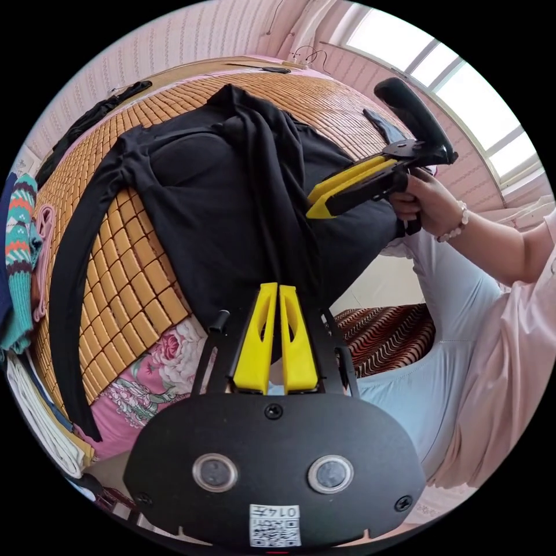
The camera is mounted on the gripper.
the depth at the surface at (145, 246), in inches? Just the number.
7.5
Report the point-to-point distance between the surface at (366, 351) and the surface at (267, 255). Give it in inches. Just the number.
16.5
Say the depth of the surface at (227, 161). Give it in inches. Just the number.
9.1
